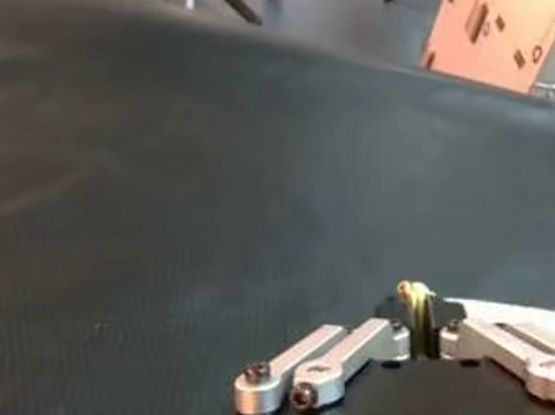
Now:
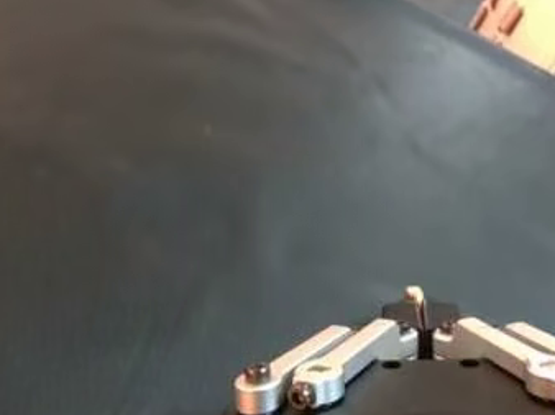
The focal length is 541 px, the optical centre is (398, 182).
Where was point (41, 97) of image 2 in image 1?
out of view
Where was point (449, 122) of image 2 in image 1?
[477, 279]
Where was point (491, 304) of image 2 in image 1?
out of view
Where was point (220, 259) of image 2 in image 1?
out of view
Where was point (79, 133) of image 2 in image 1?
out of view
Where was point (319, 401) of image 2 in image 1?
moved
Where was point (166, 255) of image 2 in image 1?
out of view
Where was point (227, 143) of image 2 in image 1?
out of view
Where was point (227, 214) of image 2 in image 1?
out of view
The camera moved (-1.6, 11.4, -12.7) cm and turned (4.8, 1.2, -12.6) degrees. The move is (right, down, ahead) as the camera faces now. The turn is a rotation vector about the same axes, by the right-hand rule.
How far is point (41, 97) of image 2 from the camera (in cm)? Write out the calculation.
In image 1: out of view, so can't triangulate
Depth by eye ≈ 23.4 cm
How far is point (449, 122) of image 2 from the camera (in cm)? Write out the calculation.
In image 1: (477, 279)
Lens distortion: small
Corrected for the turn = (477, 279) rotated by (-4.8, -1.2, 12.6) degrees = (439, 340)
Disparity in y = 340 − 122 = 218 px
Pixels from centre = 340 − 182 = 158 px
Depth = (focal length × move down − pixels from centre × move ahead) / disparity = (541 × 11.4 − 158 × (-12.7)) / 218 = (6167.4 − (-2006.6)) / 218 = 8174 / 218 = 37.5 cm
